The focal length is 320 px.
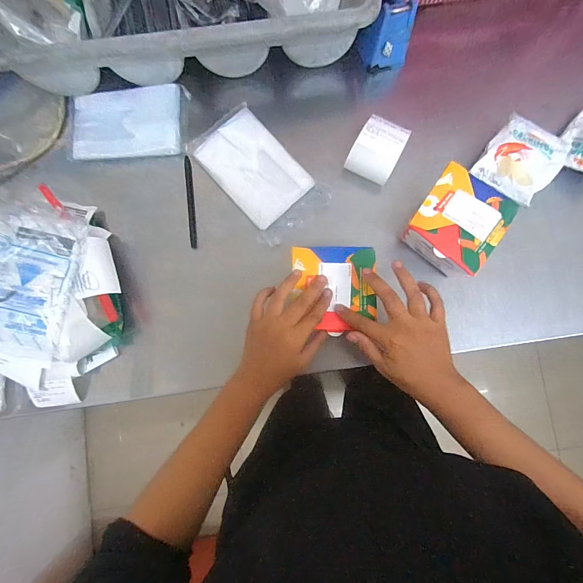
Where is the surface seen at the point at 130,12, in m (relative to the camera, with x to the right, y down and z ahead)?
(-0.209, -0.364, 0.452)

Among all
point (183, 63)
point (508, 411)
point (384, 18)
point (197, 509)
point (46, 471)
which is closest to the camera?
point (197, 509)

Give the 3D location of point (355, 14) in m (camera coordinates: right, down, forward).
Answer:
(0.078, -0.328, 0.403)

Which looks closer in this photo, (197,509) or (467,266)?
(197,509)

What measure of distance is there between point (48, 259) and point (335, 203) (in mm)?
370

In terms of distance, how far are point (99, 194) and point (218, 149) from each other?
0.591 ft

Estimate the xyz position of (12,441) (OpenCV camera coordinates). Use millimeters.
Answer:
(-750, 409, 871)

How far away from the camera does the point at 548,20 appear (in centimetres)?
54.0

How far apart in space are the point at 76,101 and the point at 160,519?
0.553 m

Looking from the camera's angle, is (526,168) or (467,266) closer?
(467,266)

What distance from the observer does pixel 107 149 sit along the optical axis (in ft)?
1.566

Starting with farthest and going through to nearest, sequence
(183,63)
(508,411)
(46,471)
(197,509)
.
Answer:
(508,411) → (46,471) → (183,63) → (197,509)

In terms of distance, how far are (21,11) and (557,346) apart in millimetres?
1689

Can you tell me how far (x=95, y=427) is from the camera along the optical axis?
49.36 inches

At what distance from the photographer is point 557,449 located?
1.180 meters

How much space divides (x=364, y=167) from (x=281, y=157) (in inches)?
4.60

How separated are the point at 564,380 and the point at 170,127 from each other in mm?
1550

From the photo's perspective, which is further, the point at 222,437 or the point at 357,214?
the point at 357,214

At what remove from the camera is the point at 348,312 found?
0.376 m

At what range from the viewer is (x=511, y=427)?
317 millimetres

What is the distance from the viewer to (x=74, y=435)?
3.864 feet

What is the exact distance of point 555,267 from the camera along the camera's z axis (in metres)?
0.450

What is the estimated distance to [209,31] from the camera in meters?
0.421
